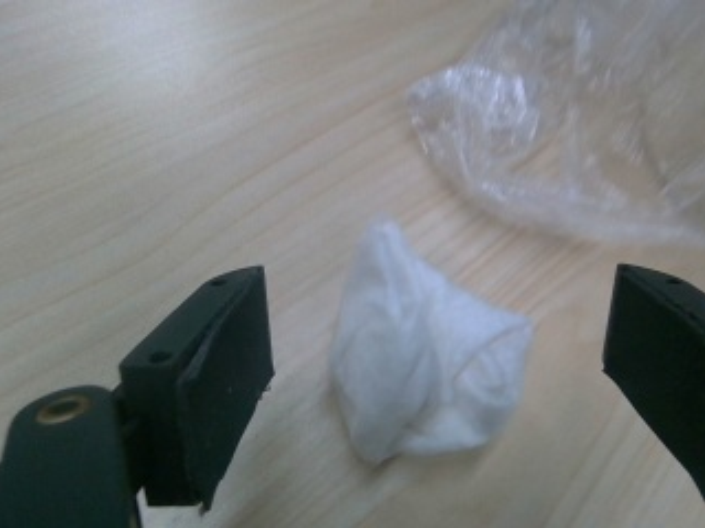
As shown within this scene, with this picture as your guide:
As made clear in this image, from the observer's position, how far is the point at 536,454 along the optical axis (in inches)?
5.31

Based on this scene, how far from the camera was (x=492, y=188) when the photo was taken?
0.17m

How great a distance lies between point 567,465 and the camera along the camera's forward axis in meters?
0.13

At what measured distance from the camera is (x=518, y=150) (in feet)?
0.57

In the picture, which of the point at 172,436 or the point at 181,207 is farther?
the point at 181,207

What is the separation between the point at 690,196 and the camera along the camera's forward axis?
0.17 metres

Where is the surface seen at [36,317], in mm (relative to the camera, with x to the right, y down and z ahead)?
(-88, 15, 140)

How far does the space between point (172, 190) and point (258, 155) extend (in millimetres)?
32

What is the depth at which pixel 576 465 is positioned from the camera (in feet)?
0.44

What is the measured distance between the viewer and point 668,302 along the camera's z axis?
0.08m

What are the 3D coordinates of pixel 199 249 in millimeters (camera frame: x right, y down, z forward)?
(-48, -5, 156)

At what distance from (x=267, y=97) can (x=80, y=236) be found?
0.278 ft

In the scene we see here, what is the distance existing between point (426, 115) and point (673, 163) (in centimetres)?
9.8

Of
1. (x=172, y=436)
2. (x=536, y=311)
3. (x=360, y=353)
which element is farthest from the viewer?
(x=536, y=311)

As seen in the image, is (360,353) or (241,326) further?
(360,353)

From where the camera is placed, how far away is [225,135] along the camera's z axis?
0.18 meters

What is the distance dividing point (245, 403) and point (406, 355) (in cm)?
4.8

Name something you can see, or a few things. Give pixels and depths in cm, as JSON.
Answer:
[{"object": "crumpled tissue", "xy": [421, 353], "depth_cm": 12.4}]
